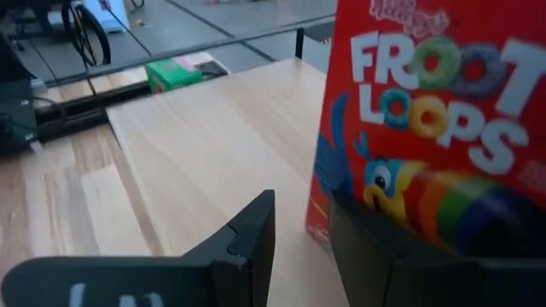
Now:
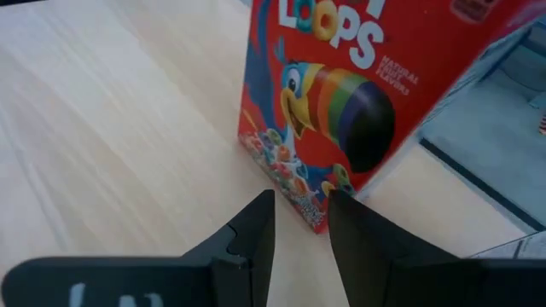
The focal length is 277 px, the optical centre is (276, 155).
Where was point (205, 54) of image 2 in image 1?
[308, 127]
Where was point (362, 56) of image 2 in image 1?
moved
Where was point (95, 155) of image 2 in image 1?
hidden
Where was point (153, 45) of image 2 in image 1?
[261, 122]
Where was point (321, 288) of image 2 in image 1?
out of view
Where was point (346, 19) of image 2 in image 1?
moved
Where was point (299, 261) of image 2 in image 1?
out of view
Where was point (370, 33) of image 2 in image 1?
moved
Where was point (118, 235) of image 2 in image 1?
out of view
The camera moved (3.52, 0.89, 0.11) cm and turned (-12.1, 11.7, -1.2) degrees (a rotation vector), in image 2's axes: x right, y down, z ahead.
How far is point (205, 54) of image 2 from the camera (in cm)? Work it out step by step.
Same point in image 1: (308, 127)
Lens distortion: small
Corrected for the turn = (308, 127) rotated by (12.1, -11.7, 1.2) degrees = (252, 66)
Shift in x = 252 − 205 = 47 px
Pixels from centre = 252 − 276 = -24 px
Depth = (focal length × move right − pixels from centre × move ahead) / shift = (277 × 3.52 − (-24) × 0.11) / 47 = (975.04 − (-2.64)) / 47 = 977.68 / 47 = 20.8 cm
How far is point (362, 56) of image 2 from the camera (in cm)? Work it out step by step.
Same point in image 1: it moved, so can't triangulate
Estimated depth ≈ 7.7 cm
